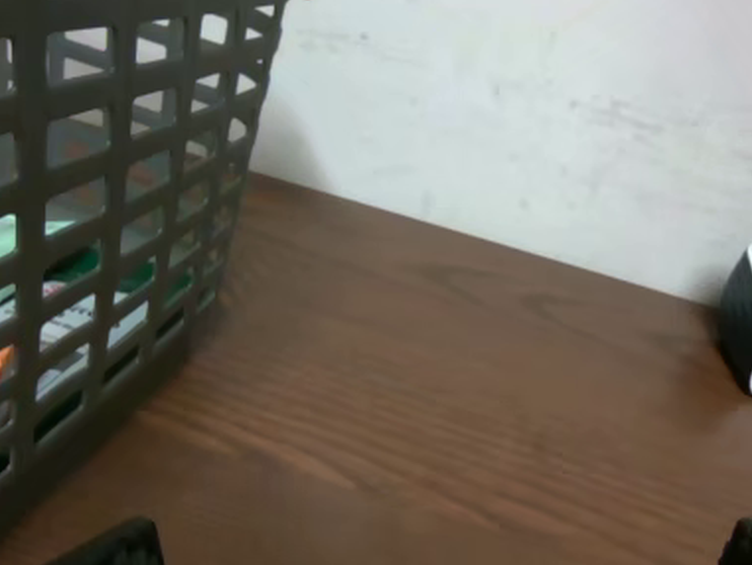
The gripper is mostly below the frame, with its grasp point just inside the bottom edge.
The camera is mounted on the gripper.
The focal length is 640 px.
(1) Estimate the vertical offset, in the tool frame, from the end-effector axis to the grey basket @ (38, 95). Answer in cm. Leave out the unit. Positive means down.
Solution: -5.3
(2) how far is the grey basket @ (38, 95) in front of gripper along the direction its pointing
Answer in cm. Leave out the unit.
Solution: 10.1
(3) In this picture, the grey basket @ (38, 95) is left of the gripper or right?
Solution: left
